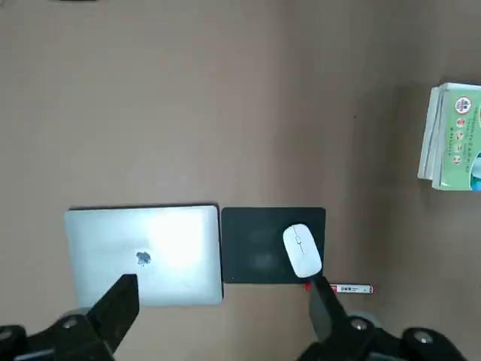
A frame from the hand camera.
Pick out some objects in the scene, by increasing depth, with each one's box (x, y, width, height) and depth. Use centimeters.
- white computer mouse: [283, 224, 39, 54], 56.8 cm
- silver laptop: [65, 205, 157, 102], 58.8 cm
- black mouse pad: [221, 208, 104, 76], 59.3 cm
- red and white marker: [304, 284, 73, 10], 60.9 cm

